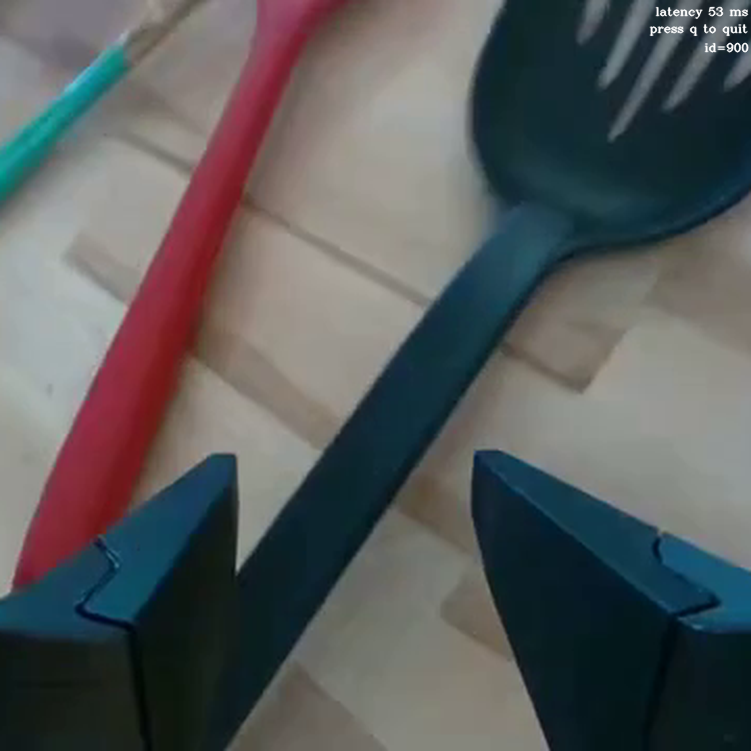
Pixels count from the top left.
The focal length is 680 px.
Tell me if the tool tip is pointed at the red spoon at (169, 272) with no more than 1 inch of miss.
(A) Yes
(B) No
(B) No
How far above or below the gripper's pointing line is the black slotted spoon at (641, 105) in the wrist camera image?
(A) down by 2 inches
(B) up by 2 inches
(B) up by 2 inches
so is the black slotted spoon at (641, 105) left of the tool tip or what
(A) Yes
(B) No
(B) No
